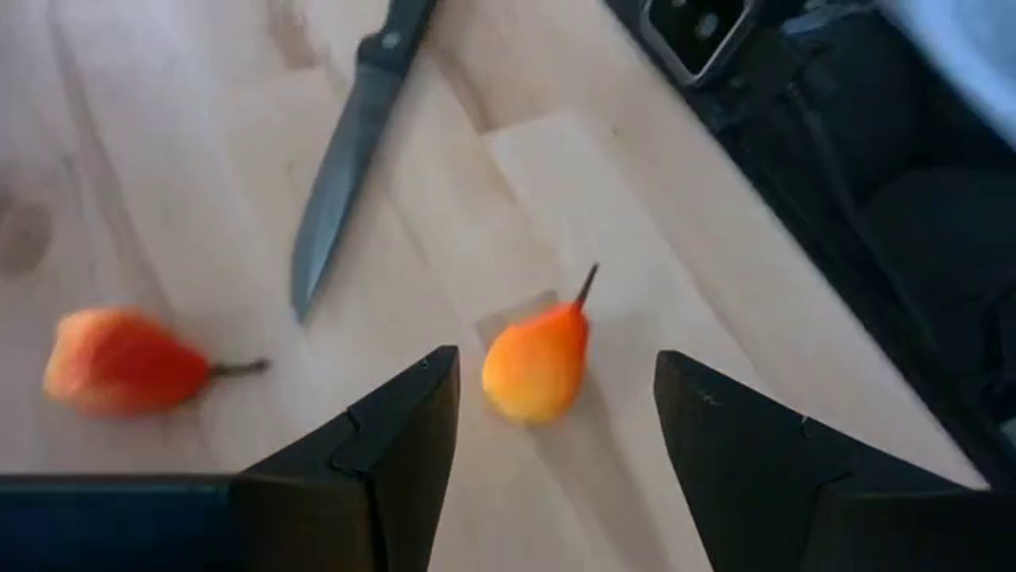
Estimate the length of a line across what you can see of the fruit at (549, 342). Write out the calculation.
Actual size ~ 2.7 cm
Edges: (498, 336), (586, 347)
Size in pixels = sqrt((586 - 498)**2 + (347 - 336)**2) = 89 px
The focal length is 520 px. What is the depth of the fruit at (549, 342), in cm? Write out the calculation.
Depth = focal length * actual size / size in pixels = 520 * 2.7 / 89 = 15.8 cm
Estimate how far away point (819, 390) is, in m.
0.18
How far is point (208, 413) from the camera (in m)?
0.15
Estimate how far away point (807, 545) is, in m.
0.06
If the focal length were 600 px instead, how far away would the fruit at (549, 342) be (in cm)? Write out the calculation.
Depth = focal length * actual size / size in pixels = 600 * 2.7 / 89 = 18.2 cm
